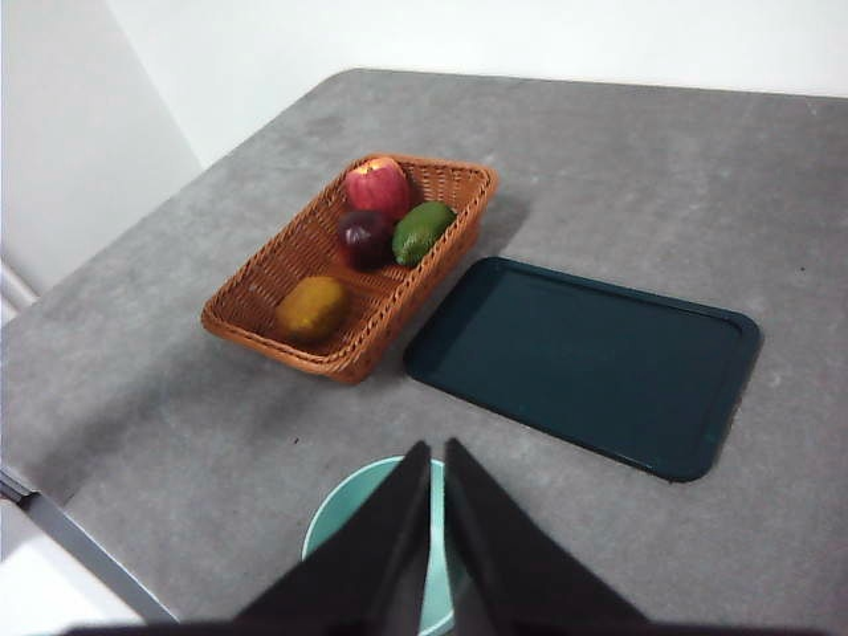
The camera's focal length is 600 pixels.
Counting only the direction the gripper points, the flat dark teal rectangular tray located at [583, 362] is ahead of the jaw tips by 34.8 centimetres.
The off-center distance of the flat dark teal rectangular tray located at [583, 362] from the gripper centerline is 12.5 centimetres to the right.
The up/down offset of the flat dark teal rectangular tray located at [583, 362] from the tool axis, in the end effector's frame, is 14.5 centimetres down.
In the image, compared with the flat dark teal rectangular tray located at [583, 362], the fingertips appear lower.
